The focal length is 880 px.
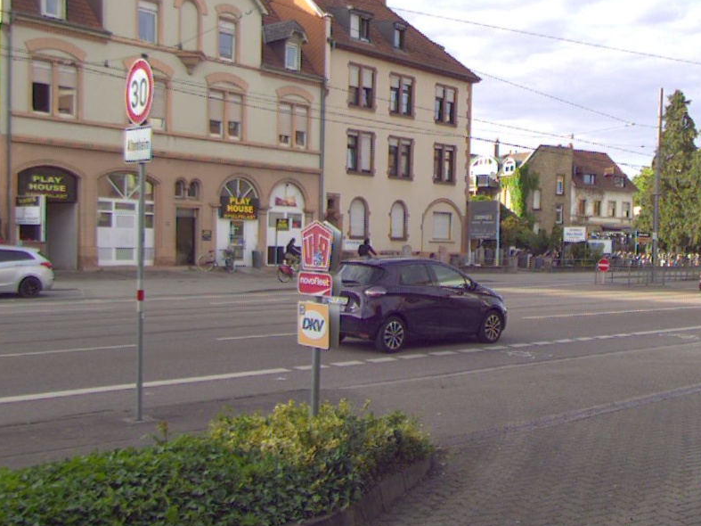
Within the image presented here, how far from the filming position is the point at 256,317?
18763mm

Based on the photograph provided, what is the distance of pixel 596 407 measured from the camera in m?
9.34

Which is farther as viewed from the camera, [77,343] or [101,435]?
[77,343]

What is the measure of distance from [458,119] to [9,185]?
27357 millimetres

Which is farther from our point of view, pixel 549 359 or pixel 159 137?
pixel 159 137

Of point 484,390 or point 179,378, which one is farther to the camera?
point 179,378

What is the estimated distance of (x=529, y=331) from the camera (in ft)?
56.7

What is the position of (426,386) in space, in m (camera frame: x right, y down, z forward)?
(0.96, 1.48, 10.86)

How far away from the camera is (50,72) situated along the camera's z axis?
1392 inches

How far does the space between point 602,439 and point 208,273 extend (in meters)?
28.8

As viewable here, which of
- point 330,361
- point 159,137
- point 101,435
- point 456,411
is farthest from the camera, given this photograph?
point 159,137

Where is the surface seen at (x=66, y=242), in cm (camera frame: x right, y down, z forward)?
(-1151, -81, 3711)

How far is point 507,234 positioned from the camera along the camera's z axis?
214ft

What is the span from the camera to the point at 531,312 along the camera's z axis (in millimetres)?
21427

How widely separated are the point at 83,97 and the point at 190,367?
26.6 meters

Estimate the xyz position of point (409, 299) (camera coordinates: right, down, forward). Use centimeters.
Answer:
(103, 61, 1497)

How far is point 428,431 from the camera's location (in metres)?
8.18

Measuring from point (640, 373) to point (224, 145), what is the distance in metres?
31.4

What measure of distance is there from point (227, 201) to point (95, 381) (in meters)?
30.6

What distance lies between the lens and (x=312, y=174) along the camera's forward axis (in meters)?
44.9

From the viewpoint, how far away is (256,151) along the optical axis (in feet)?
139

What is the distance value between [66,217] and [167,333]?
76.8 feet

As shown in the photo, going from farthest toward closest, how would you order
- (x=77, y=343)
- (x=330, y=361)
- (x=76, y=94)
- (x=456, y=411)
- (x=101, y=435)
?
(x=76, y=94) → (x=77, y=343) → (x=330, y=361) → (x=456, y=411) → (x=101, y=435)
